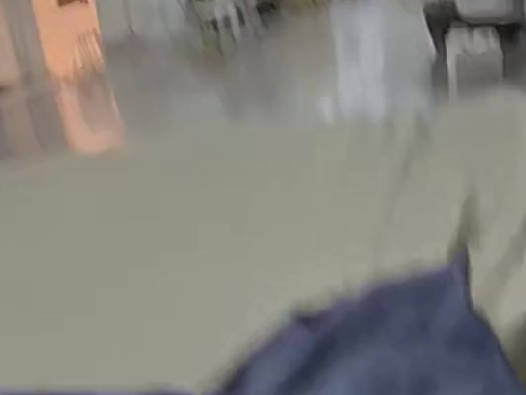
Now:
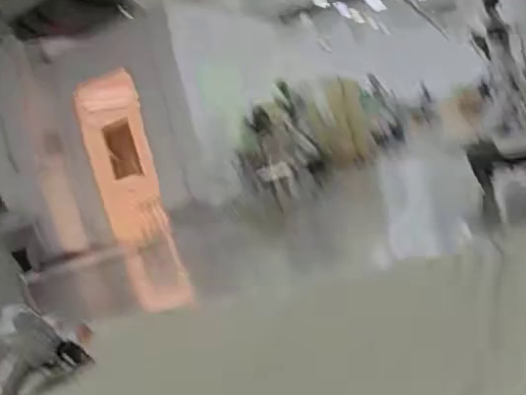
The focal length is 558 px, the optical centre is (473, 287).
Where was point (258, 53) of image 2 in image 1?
out of view
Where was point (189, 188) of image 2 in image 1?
[130, 21]
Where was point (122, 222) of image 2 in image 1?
[57, 54]
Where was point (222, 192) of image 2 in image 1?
[163, 27]
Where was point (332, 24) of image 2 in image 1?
out of view
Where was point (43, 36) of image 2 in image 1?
out of view
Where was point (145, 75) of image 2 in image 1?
out of view
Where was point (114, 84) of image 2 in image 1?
out of view
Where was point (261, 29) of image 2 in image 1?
out of view
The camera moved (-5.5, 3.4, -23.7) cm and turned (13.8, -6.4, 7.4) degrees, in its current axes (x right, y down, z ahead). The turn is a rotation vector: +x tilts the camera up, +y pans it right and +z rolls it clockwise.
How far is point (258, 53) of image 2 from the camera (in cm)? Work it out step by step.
Match in image 1: out of view, so can't triangulate
Depth by eye: about 648.9 cm
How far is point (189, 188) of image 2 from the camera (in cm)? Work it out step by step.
Match in image 1: (130, 21)
Lens distortion: too large to triangulate
Depth by eye: about 660.2 cm
